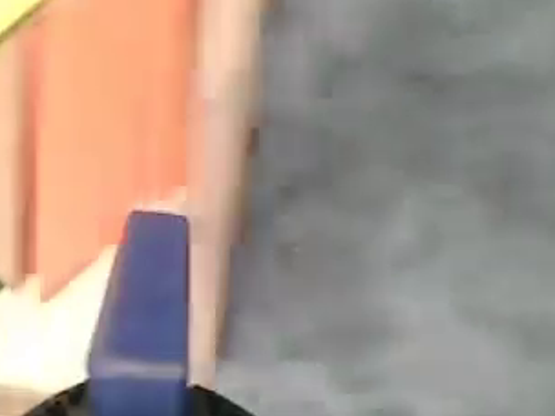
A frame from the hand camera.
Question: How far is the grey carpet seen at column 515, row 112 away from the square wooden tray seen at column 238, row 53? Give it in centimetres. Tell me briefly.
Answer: Straight line: 5.2 centimeters.

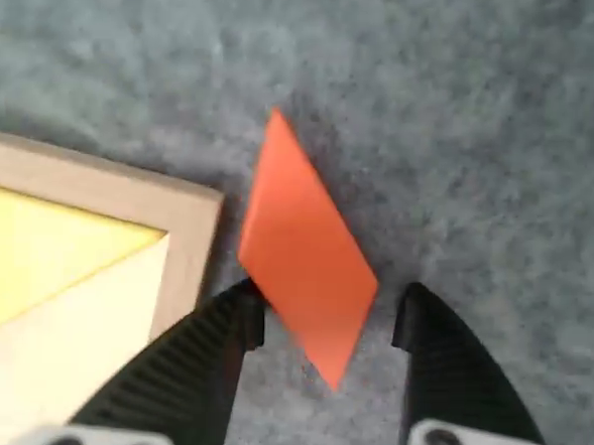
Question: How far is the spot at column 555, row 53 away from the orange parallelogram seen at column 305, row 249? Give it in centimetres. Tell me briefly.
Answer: Straight line: 7.1 centimeters.

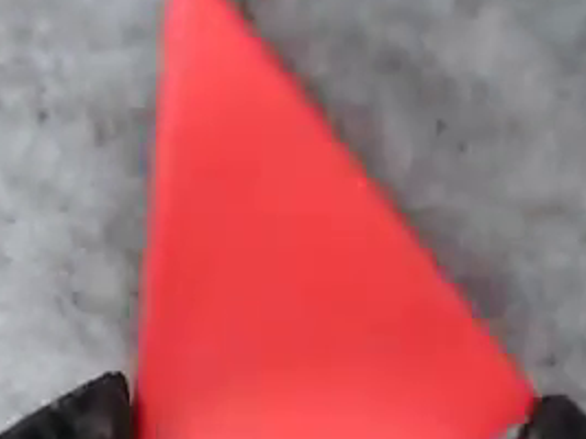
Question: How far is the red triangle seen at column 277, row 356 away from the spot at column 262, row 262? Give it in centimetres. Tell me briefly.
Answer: Straight line: 1.2 centimeters.

